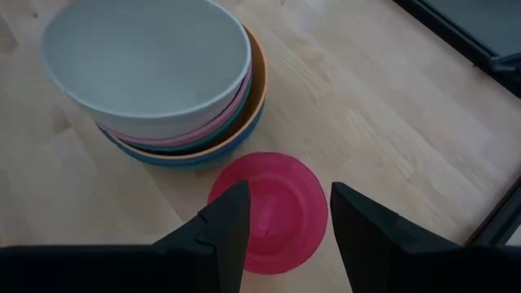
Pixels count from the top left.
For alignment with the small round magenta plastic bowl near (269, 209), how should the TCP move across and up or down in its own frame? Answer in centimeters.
The gripper should go 0.4 centimeters left and 11.5 centimeters down.
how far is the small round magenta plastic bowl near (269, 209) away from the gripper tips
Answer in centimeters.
19.8 centimeters from the fingertips.
